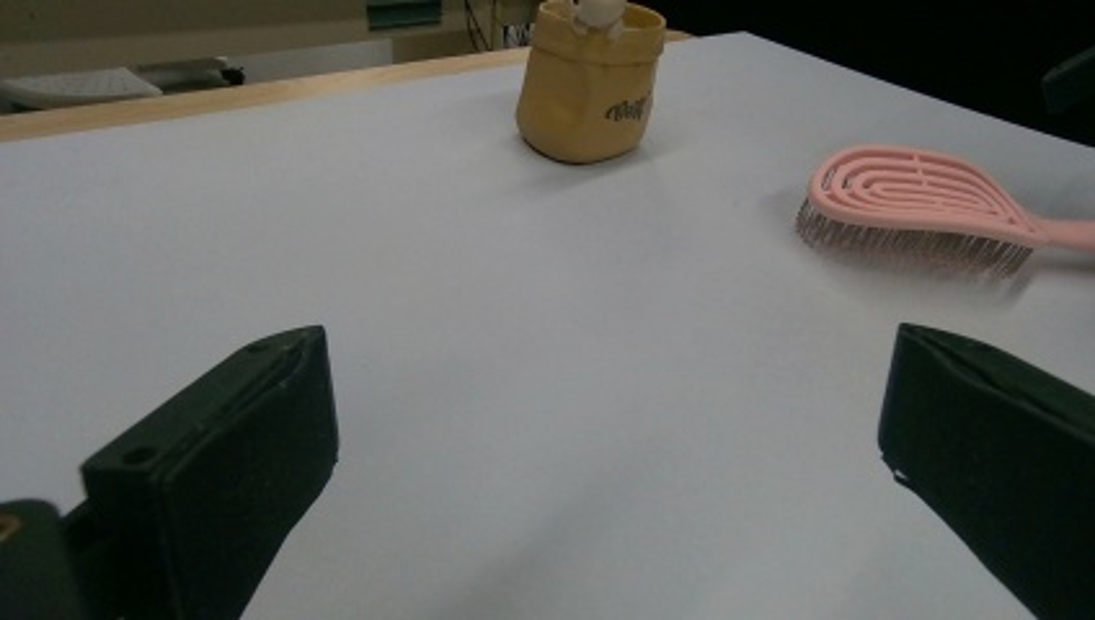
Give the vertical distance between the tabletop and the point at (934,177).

3.1 centimeters

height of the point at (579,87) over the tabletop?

4.7 centimeters

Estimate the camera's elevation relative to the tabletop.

15.2 centimeters

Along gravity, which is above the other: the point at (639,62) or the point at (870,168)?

the point at (639,62)

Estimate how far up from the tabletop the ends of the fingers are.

7.4 centimeters

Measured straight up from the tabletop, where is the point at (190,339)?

0.0 centimeters

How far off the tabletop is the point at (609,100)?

4.1 centimeters

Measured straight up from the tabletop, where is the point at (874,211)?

2.5 centimeters

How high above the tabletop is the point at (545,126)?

2.1 centimeters

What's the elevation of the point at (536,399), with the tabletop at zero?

0.0 centimeters

